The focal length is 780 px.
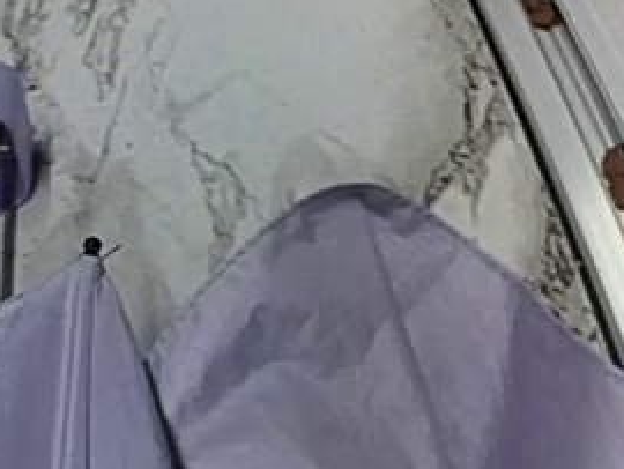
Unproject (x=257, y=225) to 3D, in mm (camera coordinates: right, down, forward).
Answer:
(-14, -2, 200)

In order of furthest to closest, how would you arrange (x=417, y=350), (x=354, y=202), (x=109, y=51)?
(x=109, y=51) > (x=354, y=202) > (x=417, y=350)

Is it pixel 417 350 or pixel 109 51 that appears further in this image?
pixel 109 51

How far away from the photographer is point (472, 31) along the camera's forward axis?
19.1 cm

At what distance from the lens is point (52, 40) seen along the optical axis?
0.288 metres

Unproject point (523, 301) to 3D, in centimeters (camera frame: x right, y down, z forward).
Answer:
(4.2, 1.3, 15.1)

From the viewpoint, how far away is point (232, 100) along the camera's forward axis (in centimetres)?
22.3

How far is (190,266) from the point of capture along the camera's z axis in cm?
20.6

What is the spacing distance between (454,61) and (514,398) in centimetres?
9.0

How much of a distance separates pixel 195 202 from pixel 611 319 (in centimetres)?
11.6

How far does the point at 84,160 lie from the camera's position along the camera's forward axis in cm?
24.7

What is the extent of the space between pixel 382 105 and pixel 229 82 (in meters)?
0.053

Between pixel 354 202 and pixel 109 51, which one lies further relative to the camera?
pixel 109 51

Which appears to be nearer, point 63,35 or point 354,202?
point 354,202

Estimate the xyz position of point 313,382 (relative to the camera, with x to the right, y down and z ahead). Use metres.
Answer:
(0.000, 0.030, 0.156)

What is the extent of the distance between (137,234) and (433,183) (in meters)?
0.089

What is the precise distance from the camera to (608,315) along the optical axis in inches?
5.93

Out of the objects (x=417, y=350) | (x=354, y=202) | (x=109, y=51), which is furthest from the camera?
(x=109, y=51)

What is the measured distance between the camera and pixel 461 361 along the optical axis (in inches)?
5.99

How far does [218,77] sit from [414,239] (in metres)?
0.092

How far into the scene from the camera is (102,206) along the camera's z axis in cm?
23.3

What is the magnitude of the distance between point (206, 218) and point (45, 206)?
0.234 ft

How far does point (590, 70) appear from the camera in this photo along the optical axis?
0.175 meters
